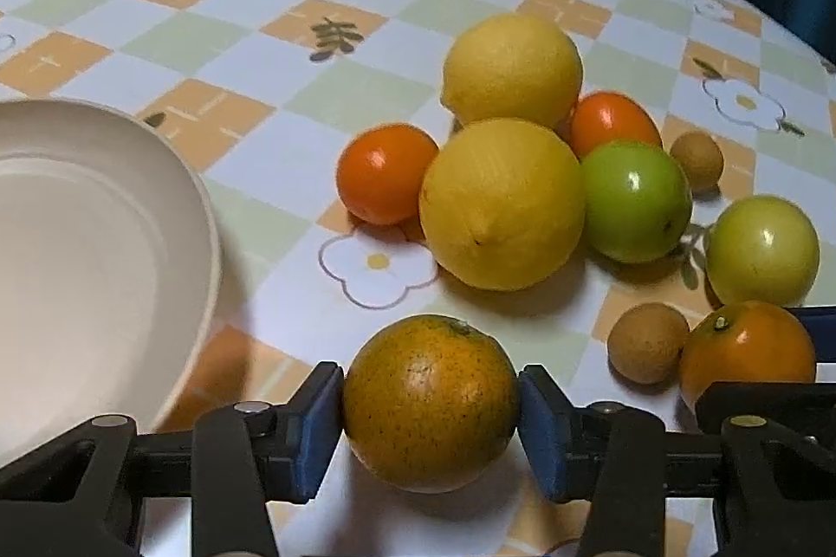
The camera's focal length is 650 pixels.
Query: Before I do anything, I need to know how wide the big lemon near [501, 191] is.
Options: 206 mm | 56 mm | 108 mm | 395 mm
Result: 56 mm
